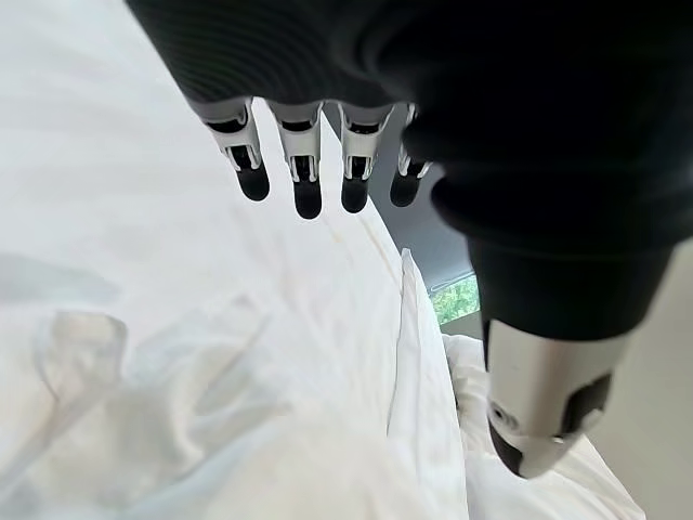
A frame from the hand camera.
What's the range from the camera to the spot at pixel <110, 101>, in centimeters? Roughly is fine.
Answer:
23 cm
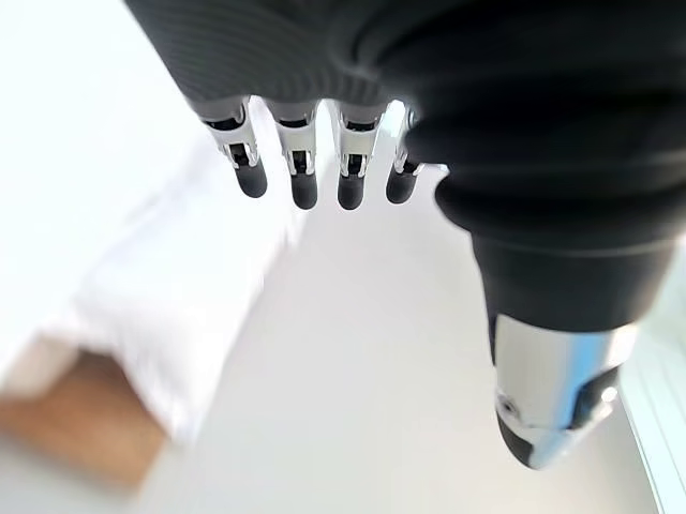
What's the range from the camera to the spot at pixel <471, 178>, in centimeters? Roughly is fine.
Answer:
6 cm
